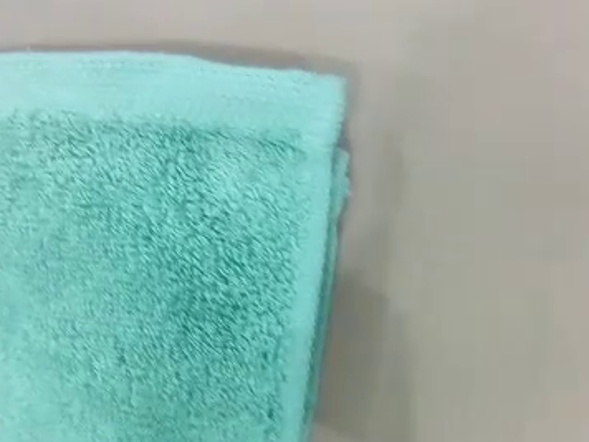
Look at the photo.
Input: How far off is the surface at [359, 12] from the surface at [480, 340]? A rough figure will do.
Output: About 4 in.
Input: Length of the straight line joining the surface at [502, 67] and the surface at [101, 70]? A rough figure will do.
Output: About 4 in.
Input: For the log: distance between the surface at [201, 285] and the surface at [518, 224]? A rough figure will do.
Output: About 3 in.
Input: Tell me the distance from the viewpoint to the surface at [201, 285]. A rough figure will do.
Output: About 6 in.
Input: What's the depth to the surface at [359, 12]? A rough figure will do.
Output: About 6 in.
Input: How far into the scene is the surface at [101, 70], counting from the camera? A rough figure will do.
Output: About 6 in.
Input: Let me know the depth of the surface at [523, 346]. A rough figure will do.
Output: About 6 in.
